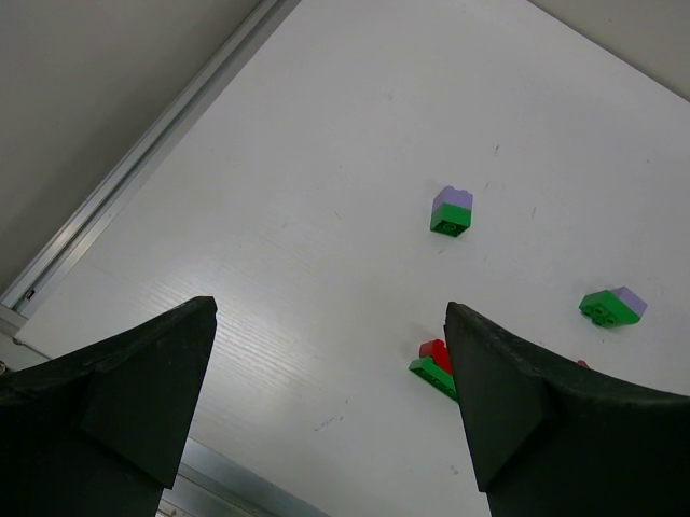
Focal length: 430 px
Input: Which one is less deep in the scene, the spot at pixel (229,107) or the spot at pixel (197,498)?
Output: The spot at pixel (197,498)
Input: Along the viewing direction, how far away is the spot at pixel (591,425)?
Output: About 61 mm
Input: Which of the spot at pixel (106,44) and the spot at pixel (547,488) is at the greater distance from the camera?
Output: The spot at pixel (106,44)
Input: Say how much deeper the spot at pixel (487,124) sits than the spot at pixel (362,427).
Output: About 134 mm
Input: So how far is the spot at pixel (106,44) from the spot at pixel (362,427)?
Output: About 402 mm
